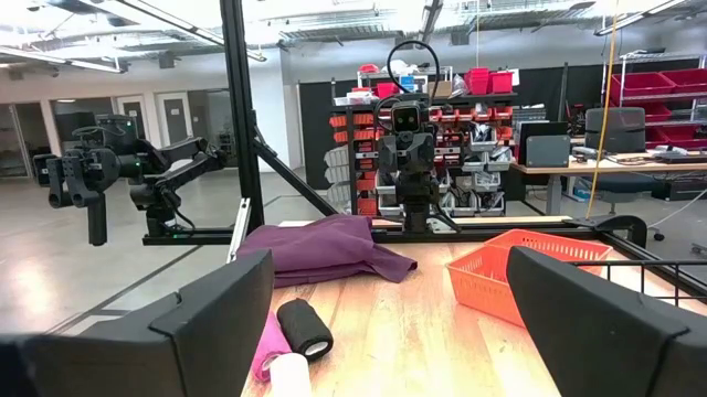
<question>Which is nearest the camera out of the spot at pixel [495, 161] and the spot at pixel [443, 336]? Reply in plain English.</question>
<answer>The spot at pixel [443, 336] is in front.</answer>
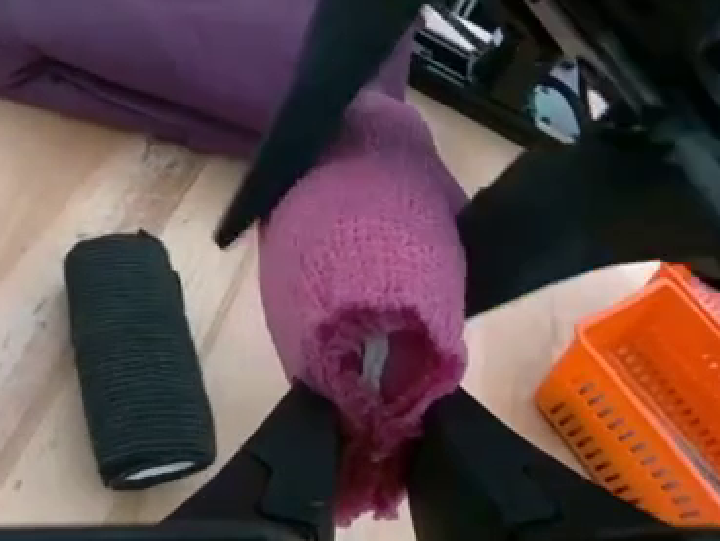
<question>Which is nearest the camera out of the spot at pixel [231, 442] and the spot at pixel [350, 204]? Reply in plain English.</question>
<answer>The spot at pixel [350, 204] is in front.</answer>
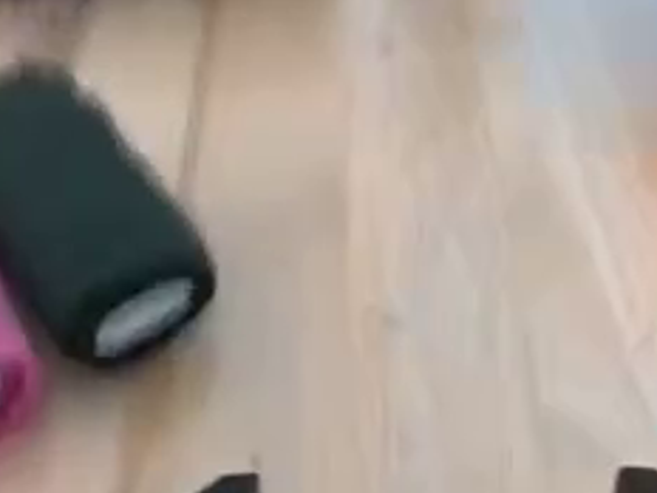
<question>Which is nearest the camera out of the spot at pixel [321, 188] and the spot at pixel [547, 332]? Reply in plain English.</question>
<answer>The spot at pixel [547, 332] is in front.</answer>
